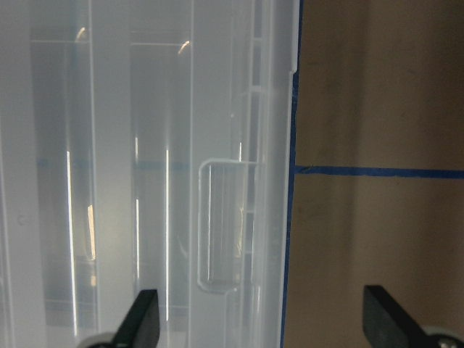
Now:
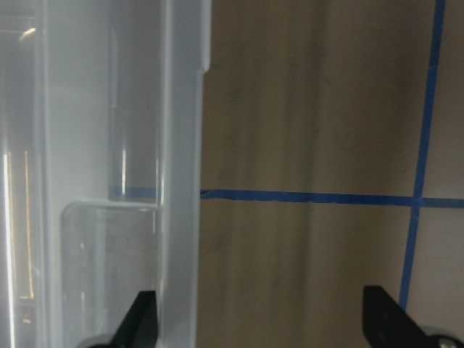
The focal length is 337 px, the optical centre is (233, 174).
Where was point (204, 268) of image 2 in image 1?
[304, 232]
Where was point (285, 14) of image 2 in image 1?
[374, 17]
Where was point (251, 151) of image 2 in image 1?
[344, 134]
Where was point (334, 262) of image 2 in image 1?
[418, 228]
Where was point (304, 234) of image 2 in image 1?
[390, 204]
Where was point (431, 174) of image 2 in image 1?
out of view
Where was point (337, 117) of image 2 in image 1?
[420, 102]
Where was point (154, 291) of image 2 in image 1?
on the gripper
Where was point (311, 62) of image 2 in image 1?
[397, 56]
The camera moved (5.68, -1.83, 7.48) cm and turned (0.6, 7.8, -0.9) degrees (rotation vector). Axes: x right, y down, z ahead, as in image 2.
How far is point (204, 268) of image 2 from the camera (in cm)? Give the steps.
Same point in image 1: (304, 232)
Lens distortion: small
Corrected for the turn = (304, 232) rotated by (-0.6, -7.8, 0.9) degrees = (256, 235)
Shift in x = 256 − 204 = 52 px
Pixels from centre = 256 − 233 = 23 px
Depth = (focal length × move right − pixels from centre × move ahead) / shift = (337 × 5.68 − 23 × 7.48) / 52 = (1914.16 − 172.04) / 52 = 1742.12 / 52 = 33.5 cm
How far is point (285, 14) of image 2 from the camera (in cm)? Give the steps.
Same point in image 1: (374, 17)
Lens distortion: small
Corrected for the turn = (374, 17) rotated by (-0.6, -7.8, 0.9) degrees = (324, 30)
Shift in x = 324 − 285 = 39 px
Pixels from centre = 324 − 233 = 91 px
Depth = (focal length × move right − pixels from centre × move ahead) / shift = (337 × 5.68 − 91 × 7.48) / 39 = (1914.16 − 680.68) / 39 = 1233.48 / 39 = 31.6 cm
